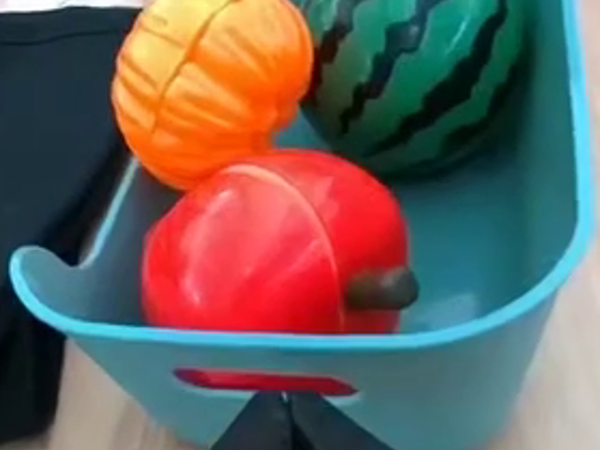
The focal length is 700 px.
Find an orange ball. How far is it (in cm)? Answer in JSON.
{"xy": [211, 76], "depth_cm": 15.9}
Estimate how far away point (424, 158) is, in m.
0.187
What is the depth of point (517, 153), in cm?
19.2
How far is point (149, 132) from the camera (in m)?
0.167
